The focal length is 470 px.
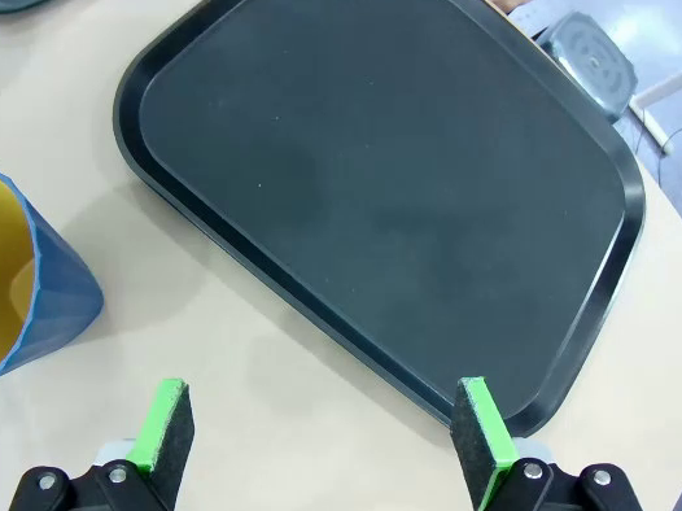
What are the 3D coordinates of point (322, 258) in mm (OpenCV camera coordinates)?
(-11, 2, 268)

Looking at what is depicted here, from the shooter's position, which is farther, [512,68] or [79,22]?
[512,68]

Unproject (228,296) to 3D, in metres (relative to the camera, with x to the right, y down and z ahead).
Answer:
(-0.062, 0.023, 0.256)

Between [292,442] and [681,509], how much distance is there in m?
2.057

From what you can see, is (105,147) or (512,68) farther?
(512,68)

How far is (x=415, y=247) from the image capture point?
28.3 cm

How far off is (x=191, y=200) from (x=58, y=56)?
0.459ft

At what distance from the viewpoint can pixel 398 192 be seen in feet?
0.936

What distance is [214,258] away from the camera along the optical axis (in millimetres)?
257

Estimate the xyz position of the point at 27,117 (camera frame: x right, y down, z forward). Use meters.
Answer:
(-0.195, -0.086, 0.238)

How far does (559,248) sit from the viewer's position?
311 millimetres

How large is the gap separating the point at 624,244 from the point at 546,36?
89.5cm

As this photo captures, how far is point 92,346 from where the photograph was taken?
233mm

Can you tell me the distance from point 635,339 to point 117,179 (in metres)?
0.395

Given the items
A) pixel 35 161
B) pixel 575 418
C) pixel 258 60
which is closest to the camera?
pixel 35 161

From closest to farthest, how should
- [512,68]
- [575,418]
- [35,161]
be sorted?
[35,161] → [575,418] → [512,68]

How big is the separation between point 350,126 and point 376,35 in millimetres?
75

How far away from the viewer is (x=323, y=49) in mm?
287

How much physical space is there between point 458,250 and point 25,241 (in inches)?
9.90

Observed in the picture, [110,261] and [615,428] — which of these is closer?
[110,261]

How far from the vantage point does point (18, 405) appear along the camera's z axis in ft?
0.709

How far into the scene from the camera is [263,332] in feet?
0.847

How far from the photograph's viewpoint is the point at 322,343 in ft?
0.871
